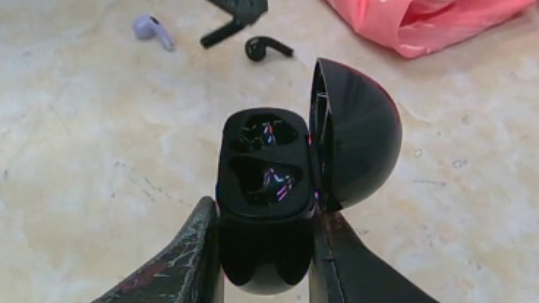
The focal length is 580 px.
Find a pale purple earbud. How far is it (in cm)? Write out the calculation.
Location: (153, 31)
Edge pixels: (133, 23), (172, 38)
Apparent size = √((172 - 133)² + (38 - 23)²) = 42 px
Physical size ≈ 2.7 cm
Distance from the camera = focal length · physical size / apparent size = 580 · 2.7 / 42 = 37.3 cm
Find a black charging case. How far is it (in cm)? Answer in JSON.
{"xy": [262, 161], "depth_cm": 12.8}
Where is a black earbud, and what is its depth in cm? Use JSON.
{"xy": [262, 44], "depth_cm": 38.1}
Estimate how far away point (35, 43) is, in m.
0.377
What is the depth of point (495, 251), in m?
0.309
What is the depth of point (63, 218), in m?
0.297
